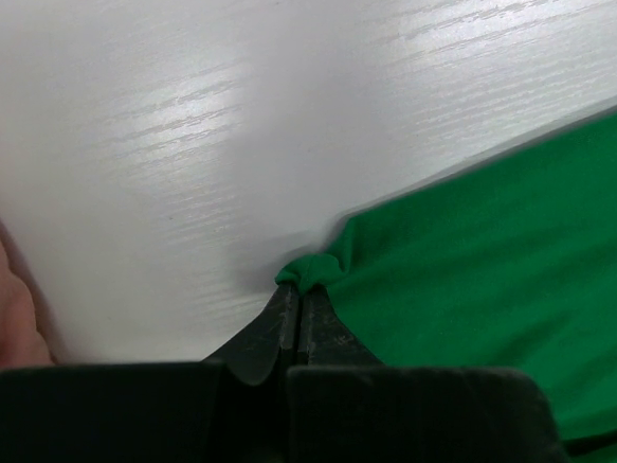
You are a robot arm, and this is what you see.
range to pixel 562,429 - 18 centimetres
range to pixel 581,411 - 18 centimetres
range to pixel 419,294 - 15 centimetres
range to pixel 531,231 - 15 centimetres
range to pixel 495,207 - 14 centimetres
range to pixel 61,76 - 12 centimetres
